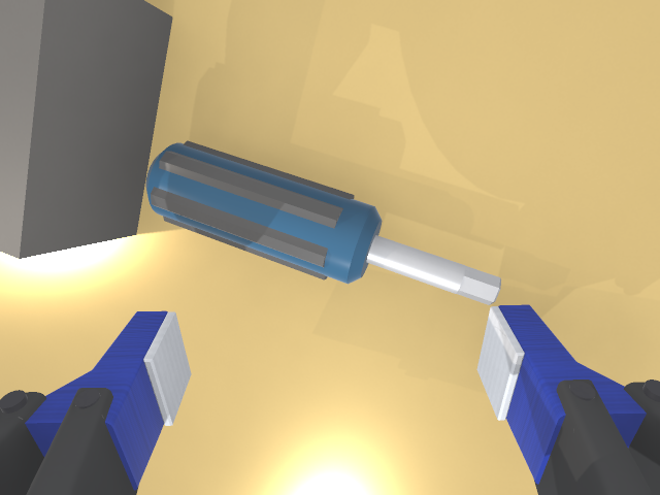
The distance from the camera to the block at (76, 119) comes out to 0.116 meters.
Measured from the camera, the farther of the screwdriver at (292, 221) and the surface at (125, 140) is the surface at (125, 140).
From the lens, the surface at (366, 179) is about 0.132 meters away.
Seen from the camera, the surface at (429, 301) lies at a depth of 0.133 meters.
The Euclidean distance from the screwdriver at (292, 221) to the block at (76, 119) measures 0.066 meters.
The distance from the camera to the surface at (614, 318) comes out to 0.121 meters.
